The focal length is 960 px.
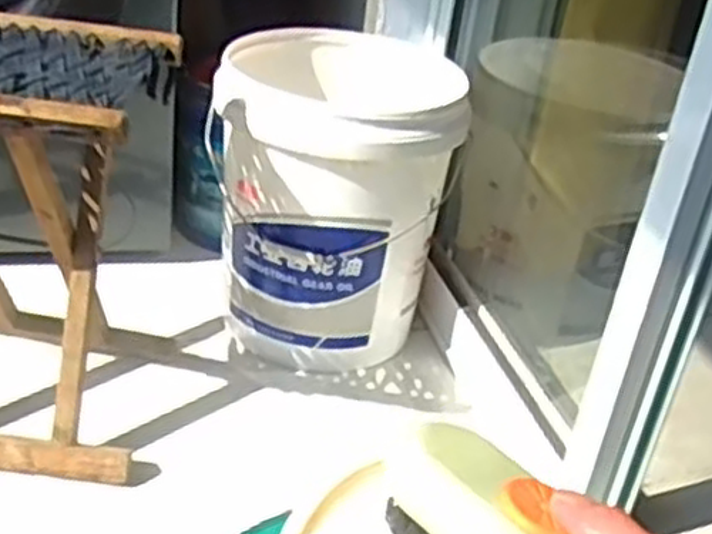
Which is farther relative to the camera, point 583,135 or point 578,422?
point 583,135

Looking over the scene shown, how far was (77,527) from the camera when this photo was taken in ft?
3.144

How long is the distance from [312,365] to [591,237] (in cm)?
39.2

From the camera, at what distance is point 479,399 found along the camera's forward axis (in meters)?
1.235

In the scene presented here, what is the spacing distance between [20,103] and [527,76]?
0.711 m

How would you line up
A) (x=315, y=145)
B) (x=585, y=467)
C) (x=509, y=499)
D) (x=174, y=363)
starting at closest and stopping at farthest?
(x=509, y=499) → (x=585, y=467) → (x=315, y=145) → (x=174, y=363)

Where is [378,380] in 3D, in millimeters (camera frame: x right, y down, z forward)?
(29, 149, 1253)

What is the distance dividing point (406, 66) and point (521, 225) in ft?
0.859

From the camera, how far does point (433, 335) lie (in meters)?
1.335

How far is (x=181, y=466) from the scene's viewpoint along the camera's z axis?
104.1 cm

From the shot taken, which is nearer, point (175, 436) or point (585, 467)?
point (585, 467)

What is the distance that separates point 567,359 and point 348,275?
343 millimetres

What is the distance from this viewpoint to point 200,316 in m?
1.305

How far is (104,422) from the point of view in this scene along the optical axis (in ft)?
3.588

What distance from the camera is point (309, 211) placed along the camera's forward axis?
3.697ft

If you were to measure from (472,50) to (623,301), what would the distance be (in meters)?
0.516

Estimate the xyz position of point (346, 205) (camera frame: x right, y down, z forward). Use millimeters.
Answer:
(-11, -72, 1121)

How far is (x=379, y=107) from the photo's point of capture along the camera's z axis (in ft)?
4.145

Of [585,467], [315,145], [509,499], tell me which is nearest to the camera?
[509,499]

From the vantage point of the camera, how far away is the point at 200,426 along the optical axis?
43.71 inches

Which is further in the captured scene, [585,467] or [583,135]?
[583,135]

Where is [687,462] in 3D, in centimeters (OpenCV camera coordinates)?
(40.3, 23.7, 117.0)

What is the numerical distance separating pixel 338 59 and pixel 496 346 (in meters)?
0.448
